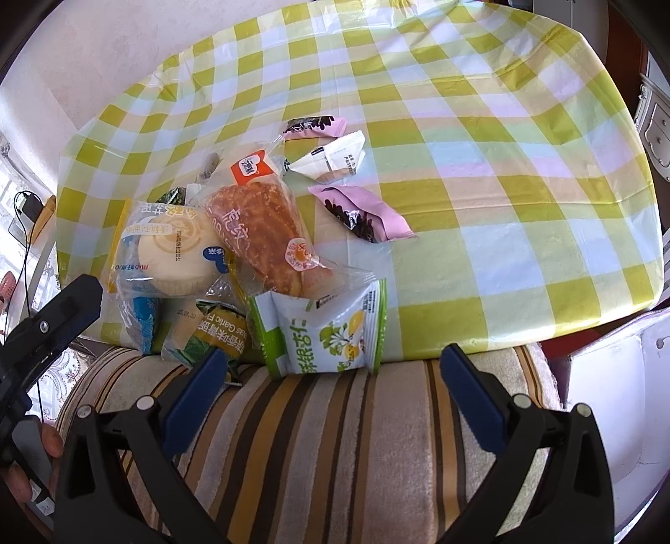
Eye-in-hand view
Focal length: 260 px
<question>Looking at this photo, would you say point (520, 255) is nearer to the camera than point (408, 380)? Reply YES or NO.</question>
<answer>NO.</answer>
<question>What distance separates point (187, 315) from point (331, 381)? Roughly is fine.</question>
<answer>Roughly 116 mm.</answer>
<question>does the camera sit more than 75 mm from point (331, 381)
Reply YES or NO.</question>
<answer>YES.</answer>
